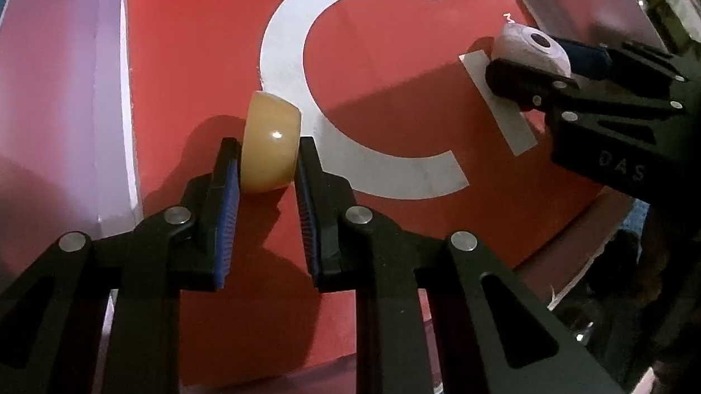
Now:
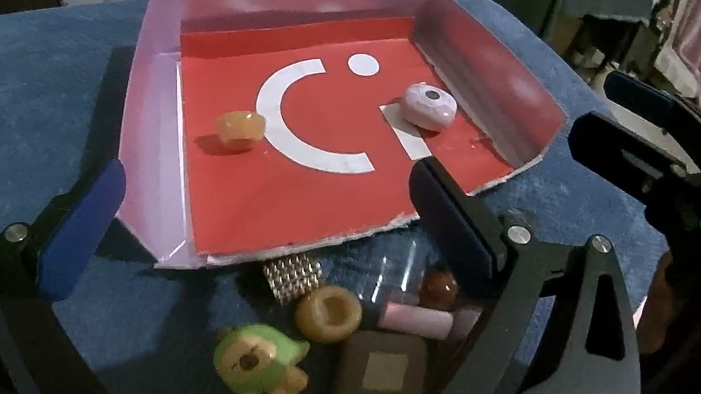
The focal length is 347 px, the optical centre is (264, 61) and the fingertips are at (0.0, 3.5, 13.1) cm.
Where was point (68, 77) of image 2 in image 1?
out of view
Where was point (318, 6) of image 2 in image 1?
out of view
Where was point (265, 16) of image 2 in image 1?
out of view
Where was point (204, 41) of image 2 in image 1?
out of view
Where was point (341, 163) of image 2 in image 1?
[418, 178]
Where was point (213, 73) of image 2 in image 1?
[183, 4]
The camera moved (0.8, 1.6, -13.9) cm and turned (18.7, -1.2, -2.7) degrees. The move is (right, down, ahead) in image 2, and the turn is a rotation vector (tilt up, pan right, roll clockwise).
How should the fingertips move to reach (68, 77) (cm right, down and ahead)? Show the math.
In image 1: out of view, so can't triangulate
Estimated depth ≈ 30.6 cm
Right of the camera ≈ -19.7 cm
Down from the camera ≈ 1.6 cm
Offset = (right, down, depth) − fingertips = (-19.7, 1.6, 30.6) − (0.0, 3.5, 13.1) = (-19.7, -1.9, 17.5) cm
Would the fingertips close on that exact spot? no
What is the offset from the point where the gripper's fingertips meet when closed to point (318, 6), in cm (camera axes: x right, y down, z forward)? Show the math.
In image 1: out of view, so can't triangulate
Estimated depth ≈ 34.9 cm
Right of the camera = (x − centre x) × depth / focal length = (318 − 264) × 34.9 / 347 = 5.4 cm
Down from the camera = (y − centre y) × depth / focal length = (6 − 61) × 34.9 / 347 = -5.5 cm
Offset = (right, down, depth) − fingertips = (5.4, -5.5, 34.9) − (0.0, 3.5, 13.1) = (5.4, -9.0, 21.8) cm
Would the fingertips close on that exact spot? no
